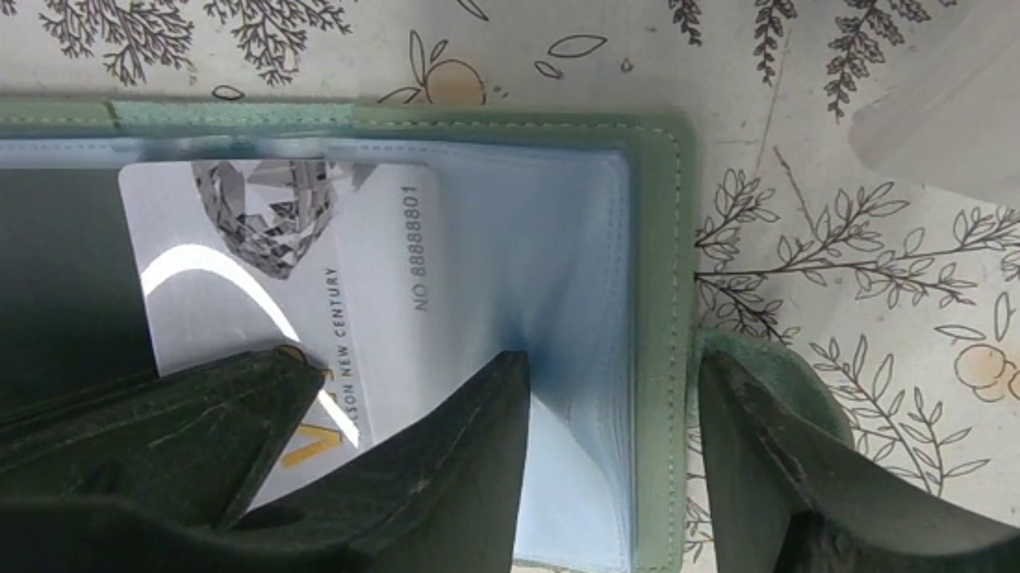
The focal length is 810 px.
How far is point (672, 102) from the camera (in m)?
0.13
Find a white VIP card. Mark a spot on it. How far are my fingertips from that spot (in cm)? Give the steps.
Where the fingertips would meet: at (613, 371), depth ~ 14.9 cm
White VIP card: at (290, 249), depth ~ 14.1 cm
Ahead = object depth - fingertip depth = 14.1 - 14.9 = -0.8 cm
Right of the fingertips ~ -5.7 cm
Down from the fingertips ~ -2.2 cm
Straight-line distance = sqrt(ahead**2 + right**2 + down**2) = sqrt((-0.8)**2 + (-5.7)**2 + (-2.2)**2) = 6.2 cm
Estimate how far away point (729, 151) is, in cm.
13.2
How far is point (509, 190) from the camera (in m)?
0.13
